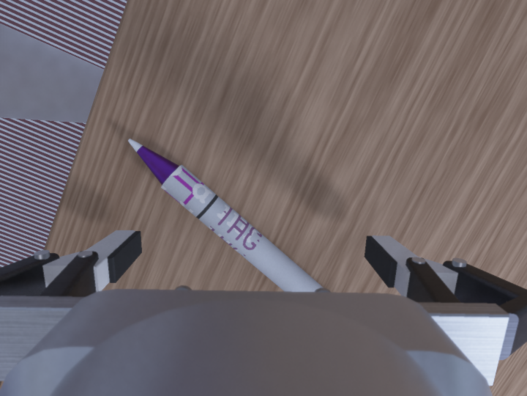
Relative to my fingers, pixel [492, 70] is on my right.
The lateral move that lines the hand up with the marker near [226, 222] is 1.3 centimetres to the left.
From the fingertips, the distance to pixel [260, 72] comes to 7.9 centimetres.
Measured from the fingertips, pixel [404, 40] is 11.6 centimetres away.
